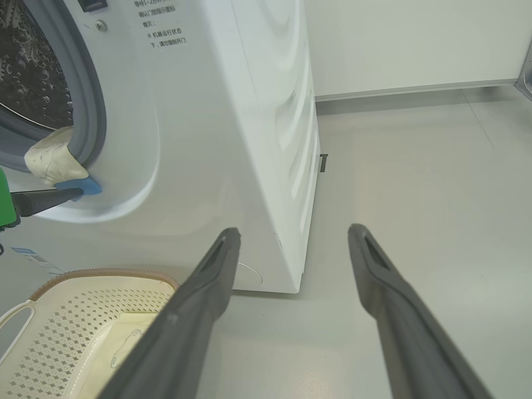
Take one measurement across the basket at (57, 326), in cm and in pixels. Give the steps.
True size ≈ 14.4 cm
Endpoints: (29, 297), (90, 359)
Size in pixels = √((90 - 29)² + (359 - 297)²) = 87 px
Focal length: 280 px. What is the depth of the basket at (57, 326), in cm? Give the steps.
Distance from the camera = focal length · true size / size in pixels = 280 · 14.4 / 87 = 46.3 cm
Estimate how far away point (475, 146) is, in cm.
69.9
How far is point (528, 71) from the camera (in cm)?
73.9
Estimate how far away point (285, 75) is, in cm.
37.1
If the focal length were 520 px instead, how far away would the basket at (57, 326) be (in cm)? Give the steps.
Distance from the camera = focal length · true size / size in pixels = 520 · 14.4 / 87 = 86.1 cm
